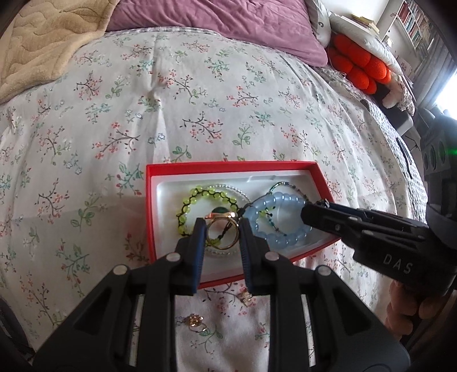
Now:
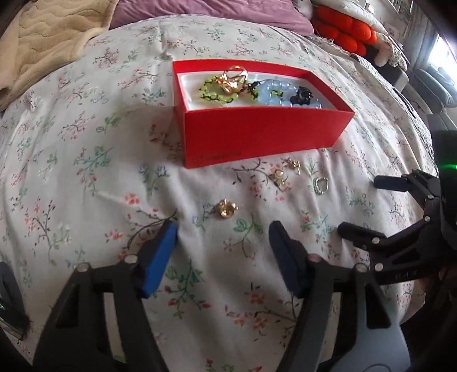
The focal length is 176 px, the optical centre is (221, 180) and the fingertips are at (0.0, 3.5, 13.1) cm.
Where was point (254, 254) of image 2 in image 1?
[213, 351]
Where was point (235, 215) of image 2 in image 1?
[202, 325]
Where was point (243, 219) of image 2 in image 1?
[208, 327]
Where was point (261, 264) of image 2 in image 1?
[217, 357]
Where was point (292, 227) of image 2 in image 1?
[248, 335]
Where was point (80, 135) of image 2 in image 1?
[56, 221]
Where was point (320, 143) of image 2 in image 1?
[299, 255]
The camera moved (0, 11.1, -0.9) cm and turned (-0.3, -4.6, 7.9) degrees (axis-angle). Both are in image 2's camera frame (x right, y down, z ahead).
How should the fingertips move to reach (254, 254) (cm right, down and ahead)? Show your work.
In image 1: (213, 351)
Lens distortion: too large to triangulate
Depth by eye ≈ 11.8 cm
Right of the camera ≈ 2.4 cm
Down from the camera ≈ 5.4 cm
From the fingertips = (right, down, depth) - fingertips = (2.4, 5.4, 11.8) - (0.0, 3.5, 13.1) = (2.4, 1.9, -1.3) cm
Would closing now pinch that exact spot? maybe
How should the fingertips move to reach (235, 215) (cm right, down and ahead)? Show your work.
In image 1: (202, 325)
Lens distortion: too large to triangulate
Depth by eye ≈ 13.2 cm
Right of the camera = (x - centre x) * depth / focal length = (235 - 221) * 13.2 / 176 = 1.0 cm
Down from the camera = (y - centre y) * depth / focal length = (215 - 180) * 13.2 / 176 = 2.6 cm
From the fingertips = (right, down, depth) - fingertips = (1.0, 2.6, 13.2) - (0.0, 3.5, 13.1) = (1.0, -0.9, 0.1) cm
Would closing now pinch that exact spot? yes
